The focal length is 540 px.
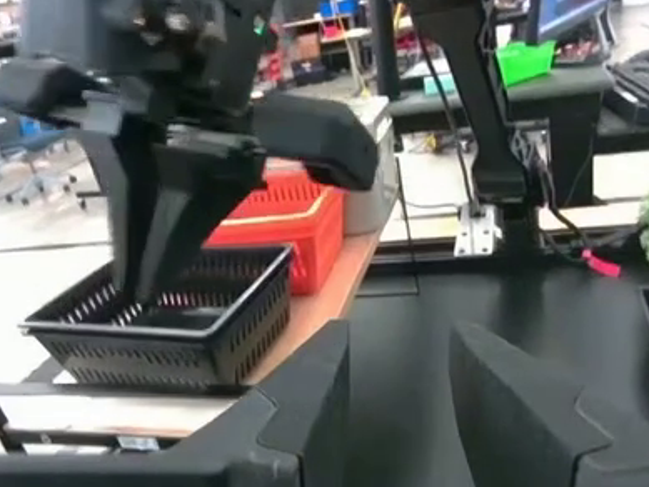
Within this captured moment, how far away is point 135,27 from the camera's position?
19.9 centimetres

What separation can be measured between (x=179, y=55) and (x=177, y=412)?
0.209 meters

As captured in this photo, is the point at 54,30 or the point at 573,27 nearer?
the point at 54,30

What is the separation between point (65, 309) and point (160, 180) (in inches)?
6.91

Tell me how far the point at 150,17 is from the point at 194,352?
0.613ft

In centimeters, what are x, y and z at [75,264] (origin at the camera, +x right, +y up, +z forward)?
(-149.5, -12.7, 333.1)

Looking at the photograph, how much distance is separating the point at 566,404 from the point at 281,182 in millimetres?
446

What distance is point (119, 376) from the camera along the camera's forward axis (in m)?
0.354

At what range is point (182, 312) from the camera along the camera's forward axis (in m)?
0.441

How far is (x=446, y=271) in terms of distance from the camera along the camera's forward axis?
71.4 cm

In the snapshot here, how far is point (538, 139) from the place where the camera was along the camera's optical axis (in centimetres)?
99.3

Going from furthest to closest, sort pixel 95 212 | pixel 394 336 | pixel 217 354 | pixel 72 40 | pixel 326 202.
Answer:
pixel 95 212 > pixel 394 336 > pixel 326 202 > pixel 217 354 > pixel 72 40

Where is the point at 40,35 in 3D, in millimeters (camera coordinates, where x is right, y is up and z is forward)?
(-107, 79, 210)

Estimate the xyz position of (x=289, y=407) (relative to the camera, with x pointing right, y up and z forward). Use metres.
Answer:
(-0.004, -0.021, 0.068)

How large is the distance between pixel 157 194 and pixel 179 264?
1.40 inches

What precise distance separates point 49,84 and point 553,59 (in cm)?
105.1

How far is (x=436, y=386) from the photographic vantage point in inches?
20.55

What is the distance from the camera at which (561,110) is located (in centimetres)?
95.4

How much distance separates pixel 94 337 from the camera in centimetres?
34.0

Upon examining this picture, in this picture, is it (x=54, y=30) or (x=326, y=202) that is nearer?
(x=54, y=30)

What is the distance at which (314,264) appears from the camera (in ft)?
1.375

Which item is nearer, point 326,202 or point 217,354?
point 217,354

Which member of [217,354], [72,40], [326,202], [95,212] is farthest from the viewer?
[95,212]
